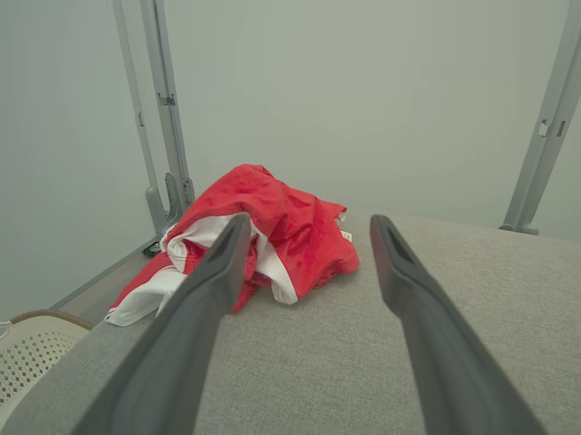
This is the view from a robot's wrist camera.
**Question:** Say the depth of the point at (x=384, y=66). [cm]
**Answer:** Around 66.6 cm.

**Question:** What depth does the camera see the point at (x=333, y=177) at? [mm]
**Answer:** Around 836 mm.

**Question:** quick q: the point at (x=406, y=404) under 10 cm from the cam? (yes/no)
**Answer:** No.

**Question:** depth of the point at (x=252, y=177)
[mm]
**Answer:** Around 322 mm.

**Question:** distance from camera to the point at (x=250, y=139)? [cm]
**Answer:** Around 87.4 cm.

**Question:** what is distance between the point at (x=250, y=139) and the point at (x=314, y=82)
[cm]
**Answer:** Around 25.1 cm.

